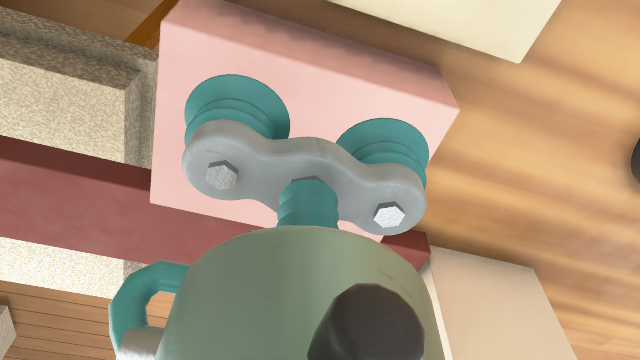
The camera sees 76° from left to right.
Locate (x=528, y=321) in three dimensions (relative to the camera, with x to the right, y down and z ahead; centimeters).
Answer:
(19.4, 13.1, 38.0)

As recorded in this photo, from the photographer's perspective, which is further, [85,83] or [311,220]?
[85,83]

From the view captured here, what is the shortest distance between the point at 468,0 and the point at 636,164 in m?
0.222

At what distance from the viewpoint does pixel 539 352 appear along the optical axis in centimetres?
35.6

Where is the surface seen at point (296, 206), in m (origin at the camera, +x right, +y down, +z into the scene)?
(-0.006, 0.007, 0.102)

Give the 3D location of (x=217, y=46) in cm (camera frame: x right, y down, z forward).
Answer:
(-5.7, -7.4, 22.6)

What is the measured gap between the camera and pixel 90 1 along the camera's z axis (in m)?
1.015

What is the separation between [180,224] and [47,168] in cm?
11.1

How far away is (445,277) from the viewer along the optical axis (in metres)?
0.390

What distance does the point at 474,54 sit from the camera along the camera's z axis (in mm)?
290

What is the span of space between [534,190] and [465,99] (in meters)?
0.125

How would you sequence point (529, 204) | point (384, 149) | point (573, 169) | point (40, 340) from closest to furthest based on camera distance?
point (384, 149) → point (573, 169) → point (529, 204) → point (40, 340)

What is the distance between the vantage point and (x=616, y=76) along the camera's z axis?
30.0cm

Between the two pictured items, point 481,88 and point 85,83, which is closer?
point 481,88

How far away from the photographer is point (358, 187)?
11.3 cm

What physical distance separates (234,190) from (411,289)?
0.202 ft

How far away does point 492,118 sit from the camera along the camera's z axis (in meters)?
0.323

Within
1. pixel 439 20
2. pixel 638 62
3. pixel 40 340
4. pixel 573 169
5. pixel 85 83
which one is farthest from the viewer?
pixel 40 340

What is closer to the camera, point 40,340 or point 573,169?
point 573,169

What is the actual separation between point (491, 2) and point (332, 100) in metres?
0.112

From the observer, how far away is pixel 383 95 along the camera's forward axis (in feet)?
0.801

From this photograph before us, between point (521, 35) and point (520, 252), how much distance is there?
251 millimetres

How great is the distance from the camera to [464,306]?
370 millimetres
